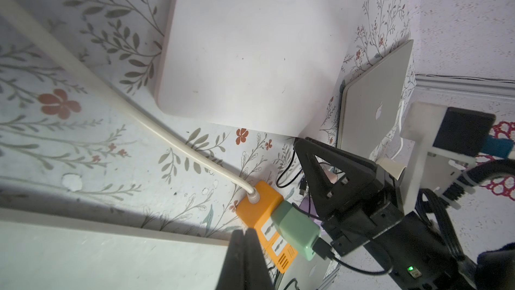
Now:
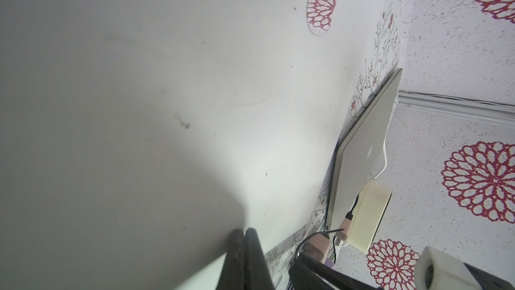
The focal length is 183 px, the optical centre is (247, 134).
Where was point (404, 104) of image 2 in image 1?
[423, 88]
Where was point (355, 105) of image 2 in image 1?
[360, 57]
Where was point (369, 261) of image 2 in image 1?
hidden
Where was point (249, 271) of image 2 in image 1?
on the gripper
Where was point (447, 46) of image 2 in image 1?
[458, 18]
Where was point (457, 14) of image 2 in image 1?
out of view
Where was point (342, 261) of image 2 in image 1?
hidden
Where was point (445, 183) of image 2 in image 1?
hidden
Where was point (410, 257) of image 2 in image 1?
hidden
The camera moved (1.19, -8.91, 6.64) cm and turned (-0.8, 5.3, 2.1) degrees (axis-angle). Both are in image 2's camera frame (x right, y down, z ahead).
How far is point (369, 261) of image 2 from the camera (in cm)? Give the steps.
Same point in image 1: hidden, so can't triangulate
Depth ≈ 66.5 cm
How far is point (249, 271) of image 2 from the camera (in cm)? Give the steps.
Same point in image 1: it moves with the camera, so can't triangulate
Depth ≈ 6.8 cm
